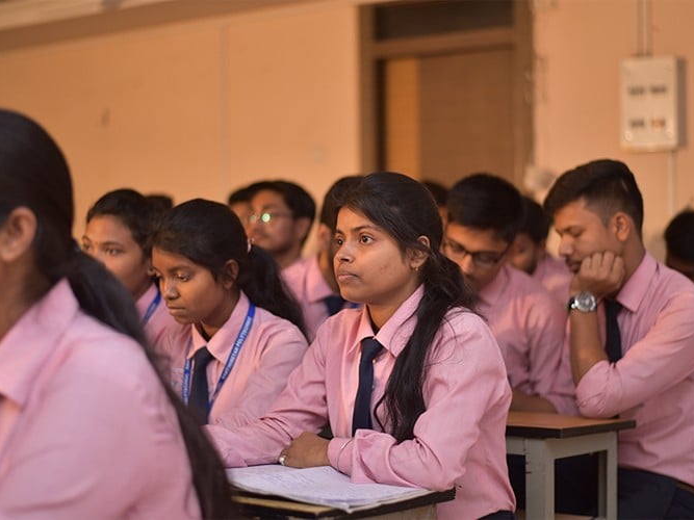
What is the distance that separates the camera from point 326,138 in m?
6.59

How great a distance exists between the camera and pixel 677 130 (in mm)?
5396

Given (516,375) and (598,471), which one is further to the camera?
(516,375)

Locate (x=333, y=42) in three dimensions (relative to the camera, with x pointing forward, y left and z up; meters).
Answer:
(6.54, 0.08, 1.25)

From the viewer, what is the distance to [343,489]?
2.18m

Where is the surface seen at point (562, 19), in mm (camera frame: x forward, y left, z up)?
(5762, -1088, 1216)

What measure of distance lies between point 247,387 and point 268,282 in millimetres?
420

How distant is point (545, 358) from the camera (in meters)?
3.75

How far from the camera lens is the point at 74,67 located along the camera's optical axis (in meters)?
7.81

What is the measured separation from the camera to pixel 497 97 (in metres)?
6.22

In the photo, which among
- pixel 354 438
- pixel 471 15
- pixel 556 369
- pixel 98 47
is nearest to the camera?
pixel 354 438

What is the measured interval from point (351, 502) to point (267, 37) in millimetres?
5154

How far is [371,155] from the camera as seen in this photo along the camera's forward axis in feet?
21.2

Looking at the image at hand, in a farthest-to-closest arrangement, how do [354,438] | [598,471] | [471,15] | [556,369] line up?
[471,15] > [556,369] > [598,471] > [354,438]

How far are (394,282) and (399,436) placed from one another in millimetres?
357

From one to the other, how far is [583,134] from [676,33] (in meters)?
0.66

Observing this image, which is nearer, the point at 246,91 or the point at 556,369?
the point at 556,369

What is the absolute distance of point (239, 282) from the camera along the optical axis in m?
3.20

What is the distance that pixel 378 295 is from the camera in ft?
8.53

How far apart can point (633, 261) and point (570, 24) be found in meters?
2.56

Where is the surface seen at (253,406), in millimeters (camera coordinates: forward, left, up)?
(2853, 234, -365)

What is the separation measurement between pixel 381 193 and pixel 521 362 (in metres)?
1.40

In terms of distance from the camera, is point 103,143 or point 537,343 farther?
point 103,143
